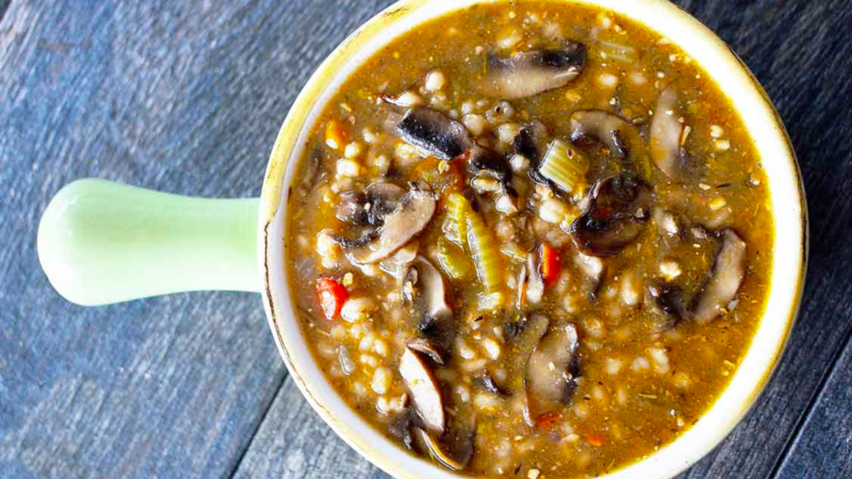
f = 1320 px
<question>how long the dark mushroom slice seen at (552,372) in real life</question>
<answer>26 millimetres.</answer>
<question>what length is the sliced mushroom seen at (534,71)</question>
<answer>26 millimetres.</answer>
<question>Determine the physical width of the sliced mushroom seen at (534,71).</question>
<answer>11 millimetres.</answer>
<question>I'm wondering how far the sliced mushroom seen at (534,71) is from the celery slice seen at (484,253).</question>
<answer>47 millimetres.</answer>
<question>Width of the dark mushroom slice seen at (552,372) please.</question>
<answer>13 millimetres.</answer>
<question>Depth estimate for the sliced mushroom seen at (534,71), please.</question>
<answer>327 millimetres.</answer>
